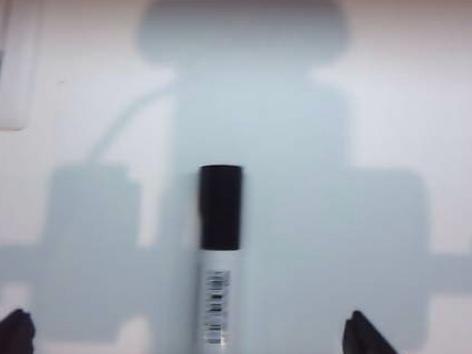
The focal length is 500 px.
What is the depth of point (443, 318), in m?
0.187
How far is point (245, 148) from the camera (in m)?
0.200
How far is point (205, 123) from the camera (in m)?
0.203
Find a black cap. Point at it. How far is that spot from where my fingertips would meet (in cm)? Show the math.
Where the fingertips would meet: pixel (191, 330), depth: about 9.6 cm
Black cap: pixel (221, 180), depth: about 18.5 cm
Ahead = object depth - fingertip depth = 18.5 - 9.6 = 8.9 cm
Right of the fingertips: about 0.3 cm
Down from the fingertips: about -2.0 cm
Total distance = sqrt(ahead^2 + right^2 + down^2) = sqrt(8.9^2 + 0.3^2 + (-2.0)^2) = 9.1 cm
